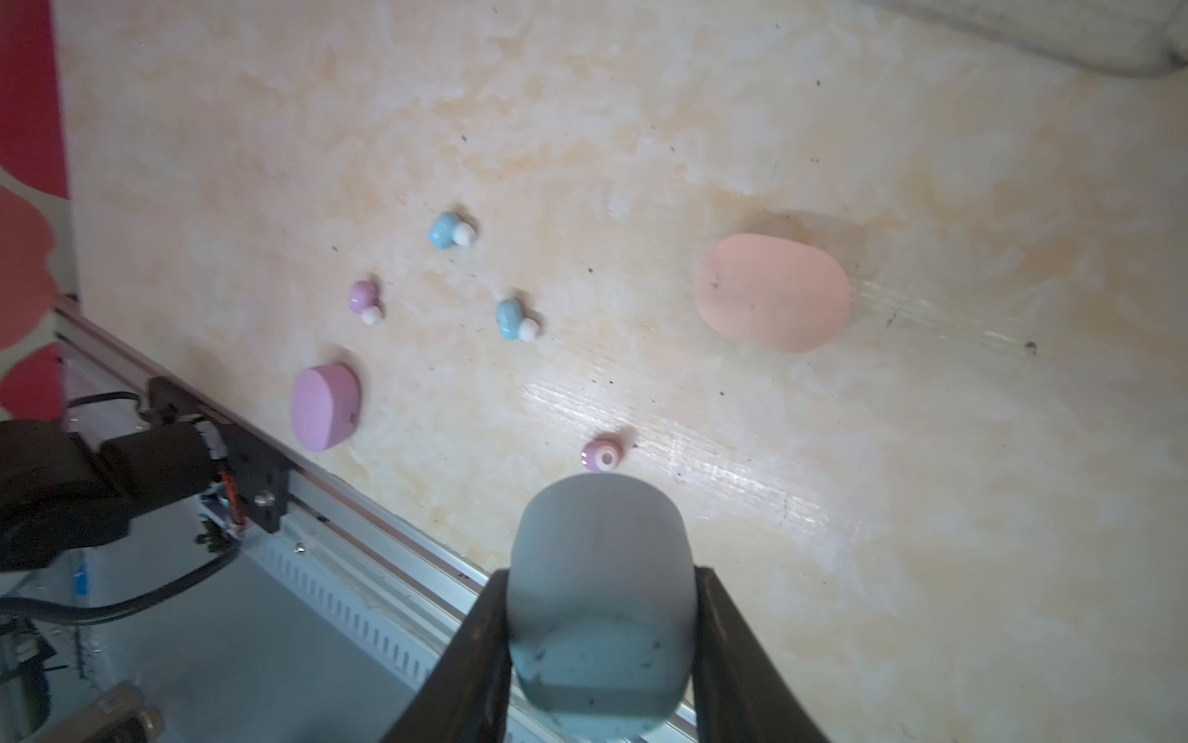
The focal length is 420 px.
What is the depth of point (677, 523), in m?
0.090
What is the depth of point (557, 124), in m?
0.217
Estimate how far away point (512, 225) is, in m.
0.236
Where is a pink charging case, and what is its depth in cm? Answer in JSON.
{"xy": [328, 385], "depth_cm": 28.1}
